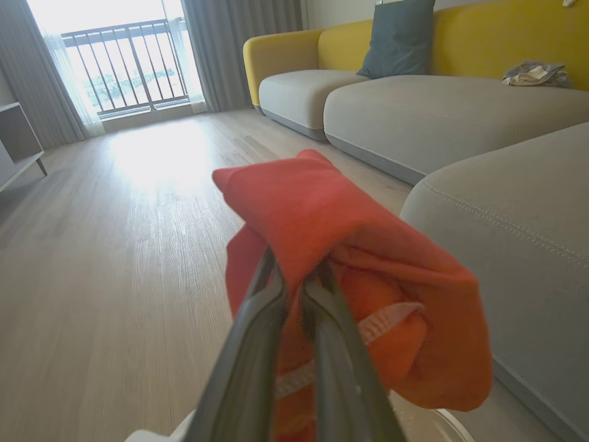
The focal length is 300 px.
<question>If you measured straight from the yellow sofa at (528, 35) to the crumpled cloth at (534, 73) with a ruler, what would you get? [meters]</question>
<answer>0.28 m</answer>
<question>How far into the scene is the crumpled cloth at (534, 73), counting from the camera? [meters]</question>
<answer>0.93 m</answer>
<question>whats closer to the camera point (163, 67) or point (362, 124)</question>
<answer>point (362, 124)</answer>
